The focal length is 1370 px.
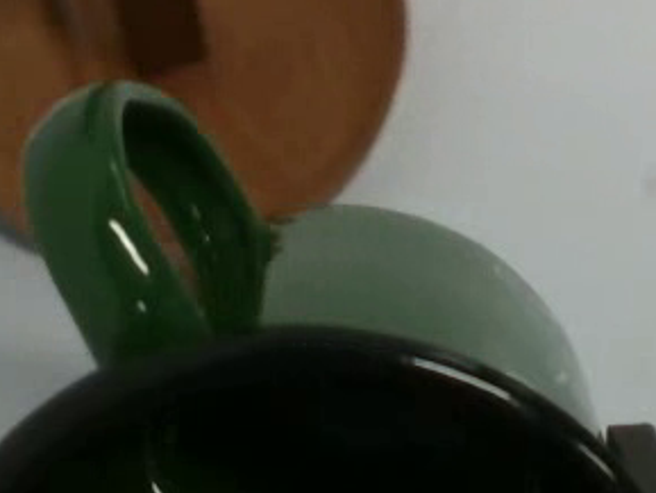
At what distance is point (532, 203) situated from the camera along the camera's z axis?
405 millimetres

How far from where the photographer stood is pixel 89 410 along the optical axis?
142 mm

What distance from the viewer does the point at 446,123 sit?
1.367 ft

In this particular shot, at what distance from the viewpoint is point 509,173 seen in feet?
1.34

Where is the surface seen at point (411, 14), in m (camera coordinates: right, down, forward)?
(0.026, -0.072, 0.432)

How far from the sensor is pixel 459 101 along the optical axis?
420 millimetres

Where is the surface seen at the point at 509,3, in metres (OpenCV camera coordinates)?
(0.056, -0.075, 0.432)

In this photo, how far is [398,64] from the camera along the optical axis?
408 mm

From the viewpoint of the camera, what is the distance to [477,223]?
1.323 feet

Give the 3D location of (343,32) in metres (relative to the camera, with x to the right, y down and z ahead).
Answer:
(0.005, -0.063, 0.412)

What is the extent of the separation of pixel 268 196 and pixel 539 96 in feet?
0.29

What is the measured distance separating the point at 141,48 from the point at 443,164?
0.09 m

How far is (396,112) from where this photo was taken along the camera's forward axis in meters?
0.42

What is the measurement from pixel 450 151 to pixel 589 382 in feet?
0.27

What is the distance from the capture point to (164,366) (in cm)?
14.1

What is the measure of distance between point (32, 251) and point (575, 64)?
172mm
